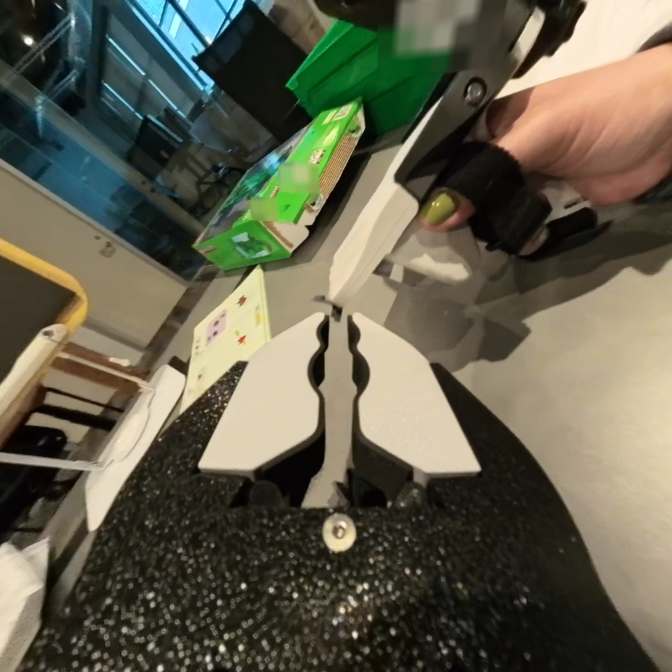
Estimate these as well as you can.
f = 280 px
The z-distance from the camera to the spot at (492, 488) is six centimetres.
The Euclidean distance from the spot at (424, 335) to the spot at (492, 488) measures fifteen centimetres.
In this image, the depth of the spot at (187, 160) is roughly three hundred sixty-eight centimetres.
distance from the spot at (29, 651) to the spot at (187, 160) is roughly four hundred fifty-seven centimetres
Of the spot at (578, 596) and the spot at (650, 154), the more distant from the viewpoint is the spot at (650, 154).
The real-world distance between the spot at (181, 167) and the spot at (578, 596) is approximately four hundred seventy-two centimetres.
